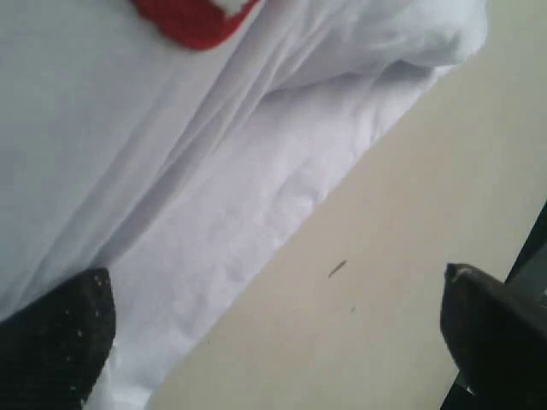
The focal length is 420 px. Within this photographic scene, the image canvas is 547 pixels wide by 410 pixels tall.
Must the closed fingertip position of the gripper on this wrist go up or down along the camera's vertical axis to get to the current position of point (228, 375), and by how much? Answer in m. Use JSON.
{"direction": "down", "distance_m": 0.048}

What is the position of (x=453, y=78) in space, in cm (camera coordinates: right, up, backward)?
(11.4, 6.8, -26.7)

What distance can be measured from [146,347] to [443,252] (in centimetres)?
23.0

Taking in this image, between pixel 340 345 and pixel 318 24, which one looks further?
pixel 340 345

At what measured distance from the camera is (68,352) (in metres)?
0.097

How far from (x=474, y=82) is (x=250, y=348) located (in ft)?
0.749

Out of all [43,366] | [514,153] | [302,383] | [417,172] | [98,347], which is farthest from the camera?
[514,153]

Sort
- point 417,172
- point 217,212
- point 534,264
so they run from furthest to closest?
point 534,264
point 417,172
point 217,212

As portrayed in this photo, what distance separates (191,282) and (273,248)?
0.041 meters

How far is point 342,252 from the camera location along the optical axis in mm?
221

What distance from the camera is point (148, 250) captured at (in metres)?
0.141

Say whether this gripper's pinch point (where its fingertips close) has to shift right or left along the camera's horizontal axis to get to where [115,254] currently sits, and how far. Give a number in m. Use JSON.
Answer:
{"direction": "left", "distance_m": 0.049}

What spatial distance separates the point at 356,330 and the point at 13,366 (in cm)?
19.8

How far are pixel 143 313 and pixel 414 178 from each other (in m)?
0.179

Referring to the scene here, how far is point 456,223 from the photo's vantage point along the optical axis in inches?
12.31

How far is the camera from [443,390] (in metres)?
0.351

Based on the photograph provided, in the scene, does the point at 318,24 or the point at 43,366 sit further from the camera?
the point at 318,24

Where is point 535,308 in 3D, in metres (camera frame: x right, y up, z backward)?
(0.056, -0.026, -0.090)

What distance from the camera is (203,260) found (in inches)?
6.13

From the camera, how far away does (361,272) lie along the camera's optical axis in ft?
0.778

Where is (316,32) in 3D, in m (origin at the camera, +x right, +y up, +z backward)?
(0.014, 0.049, -0.135)

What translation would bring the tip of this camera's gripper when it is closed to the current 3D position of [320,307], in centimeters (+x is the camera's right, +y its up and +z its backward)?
(2.3, -3.1, -9.7)

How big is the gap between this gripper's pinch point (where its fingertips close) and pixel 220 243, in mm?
46

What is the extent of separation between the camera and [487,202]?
1.133 ft

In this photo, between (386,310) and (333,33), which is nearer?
(333,33)

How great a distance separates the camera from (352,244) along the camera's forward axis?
22.6cm

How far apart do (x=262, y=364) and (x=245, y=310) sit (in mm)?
32
